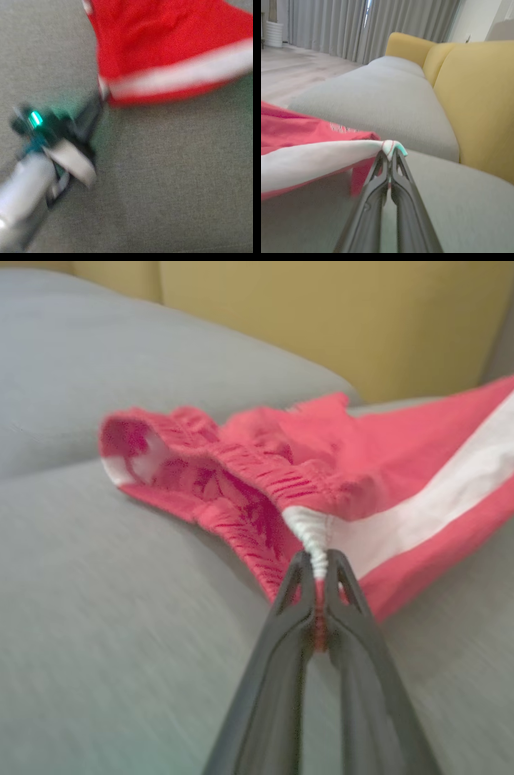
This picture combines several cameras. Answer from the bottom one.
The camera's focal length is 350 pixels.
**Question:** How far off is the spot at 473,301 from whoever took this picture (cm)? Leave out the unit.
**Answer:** 54.7

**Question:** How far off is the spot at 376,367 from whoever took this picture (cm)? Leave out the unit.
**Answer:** 65.7

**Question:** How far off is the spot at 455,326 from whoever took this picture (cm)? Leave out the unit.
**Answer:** 55.7

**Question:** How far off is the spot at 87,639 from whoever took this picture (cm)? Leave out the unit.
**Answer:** 16.0

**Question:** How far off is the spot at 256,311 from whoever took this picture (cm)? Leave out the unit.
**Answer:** 94.3

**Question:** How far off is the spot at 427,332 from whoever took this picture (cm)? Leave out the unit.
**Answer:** 56.8

